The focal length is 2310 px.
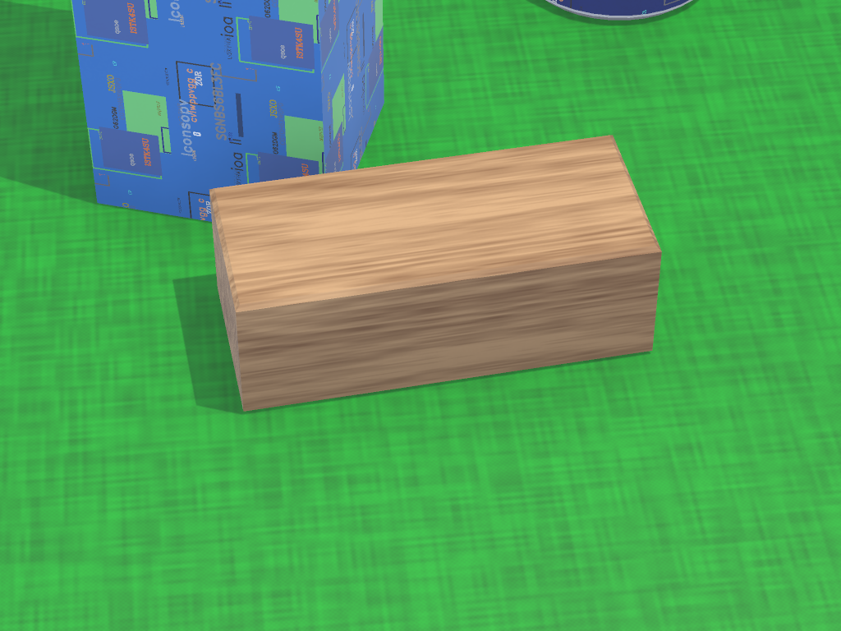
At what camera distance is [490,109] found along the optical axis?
769 mm

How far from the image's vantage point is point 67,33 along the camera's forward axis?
2.624 feet

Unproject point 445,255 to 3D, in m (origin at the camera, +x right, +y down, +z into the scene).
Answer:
(0.007, -0.017, 0.654)

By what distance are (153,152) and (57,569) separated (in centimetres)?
14.9

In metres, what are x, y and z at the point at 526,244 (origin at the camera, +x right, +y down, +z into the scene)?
(0.030, -0.020, 0.657)

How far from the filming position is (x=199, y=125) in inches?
27.59

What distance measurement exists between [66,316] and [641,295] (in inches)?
6.82

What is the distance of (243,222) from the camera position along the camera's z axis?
0.66m

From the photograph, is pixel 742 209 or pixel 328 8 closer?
pixel 328 8

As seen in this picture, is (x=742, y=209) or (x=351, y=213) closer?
(x=351, y=213)

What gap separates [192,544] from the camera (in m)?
0.63

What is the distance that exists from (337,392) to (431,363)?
2.9 cm

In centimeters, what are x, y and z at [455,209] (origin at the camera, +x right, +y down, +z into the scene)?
(1.0, -3.1, 66.8)

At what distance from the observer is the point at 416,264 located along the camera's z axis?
2.137 feet

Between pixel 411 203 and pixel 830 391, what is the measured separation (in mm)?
134

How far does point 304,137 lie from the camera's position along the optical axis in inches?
27.31

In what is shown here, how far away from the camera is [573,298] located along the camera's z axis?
66.3cm

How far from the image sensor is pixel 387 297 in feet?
2.12

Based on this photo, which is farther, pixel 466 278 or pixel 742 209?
pixel 742 209

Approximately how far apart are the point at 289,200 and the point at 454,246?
0.05m

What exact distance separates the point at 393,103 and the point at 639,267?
0.14 metres
